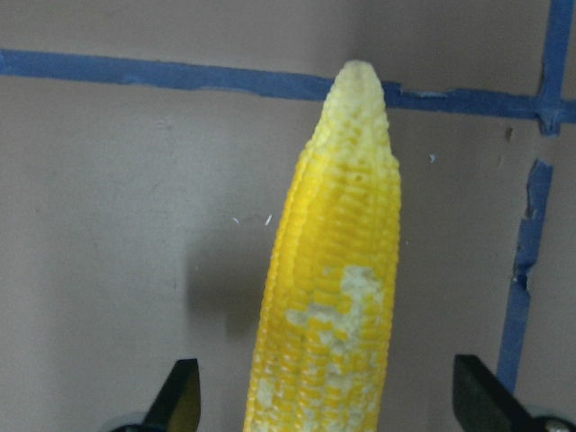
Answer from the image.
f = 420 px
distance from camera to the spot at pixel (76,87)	16.6 centimeters
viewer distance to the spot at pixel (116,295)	18.0 centimeters
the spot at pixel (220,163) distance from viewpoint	17.2 centimeters
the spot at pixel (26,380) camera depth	18.5 centimeters
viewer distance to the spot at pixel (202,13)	16.3 centimeters
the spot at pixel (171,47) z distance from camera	16.5 centimeters
